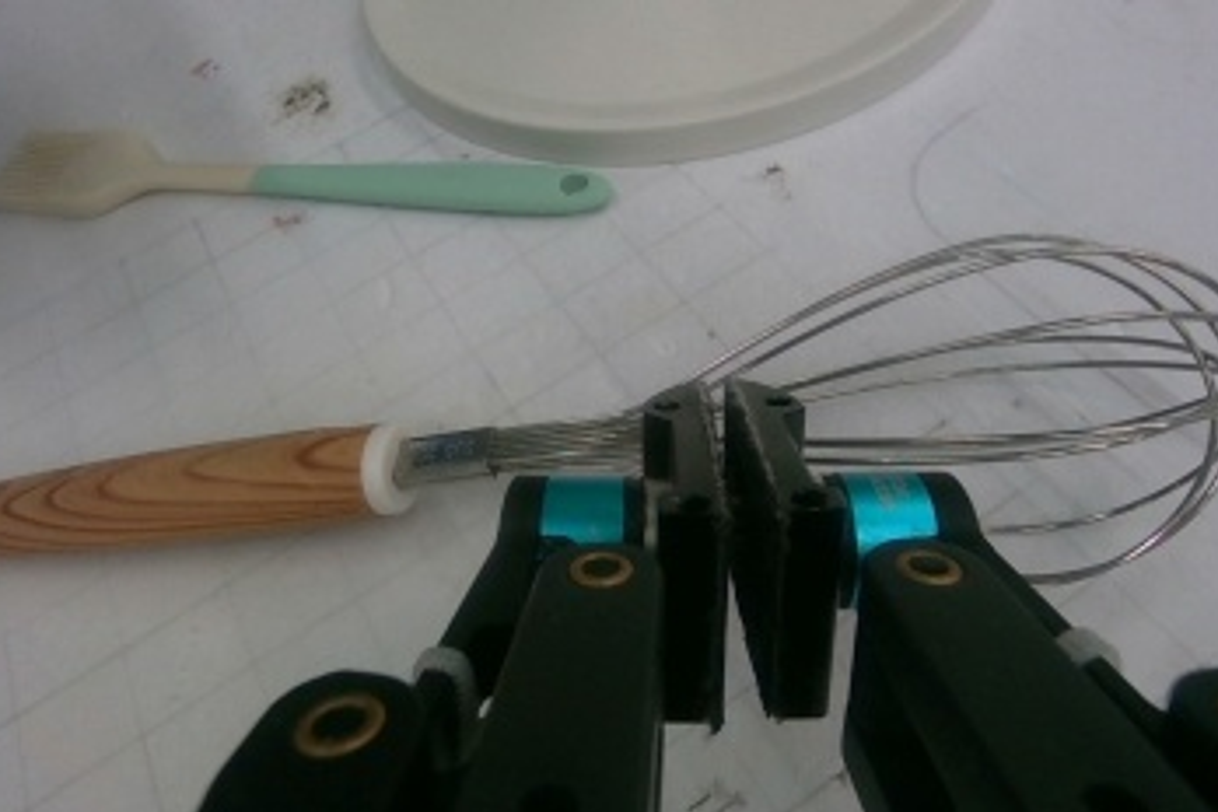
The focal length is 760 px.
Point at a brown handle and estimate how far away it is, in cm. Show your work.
Pixel: (274, 481)
Edge pixels: (129, 460), (139, 543)
Size in the image = sqrt((139 - 129)**2 + (543 - 460)**2) = 84 px
Physical size ~ 1.7 cm
Depth = focal length * physical size / size in the image = 760 * 1.7 / 84 = 15.4 cm
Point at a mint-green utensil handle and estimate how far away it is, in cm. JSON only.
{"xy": [470, 187], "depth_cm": 20.4}
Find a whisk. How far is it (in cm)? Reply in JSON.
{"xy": [1153, 365], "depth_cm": 15.2}
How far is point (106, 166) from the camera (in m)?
0.238
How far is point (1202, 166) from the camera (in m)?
0.174
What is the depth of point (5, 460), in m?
0.191
